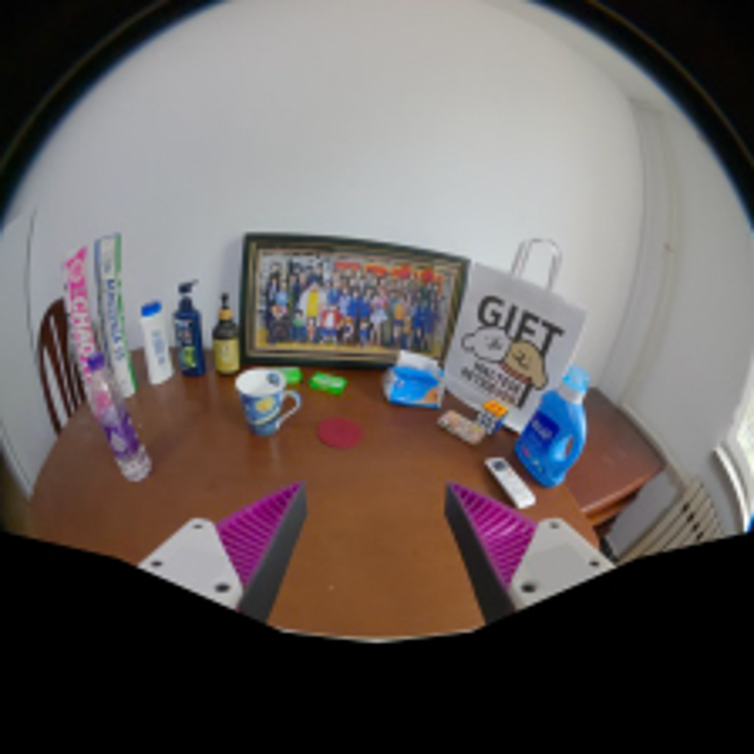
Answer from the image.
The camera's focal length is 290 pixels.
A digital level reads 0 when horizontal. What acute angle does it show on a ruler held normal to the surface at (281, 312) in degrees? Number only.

11

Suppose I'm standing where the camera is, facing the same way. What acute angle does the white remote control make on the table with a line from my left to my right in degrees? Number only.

75

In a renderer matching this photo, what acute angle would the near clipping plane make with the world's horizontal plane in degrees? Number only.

60

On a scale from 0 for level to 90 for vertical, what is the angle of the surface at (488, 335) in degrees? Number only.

87

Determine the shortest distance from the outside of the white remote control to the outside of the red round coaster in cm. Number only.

25.9

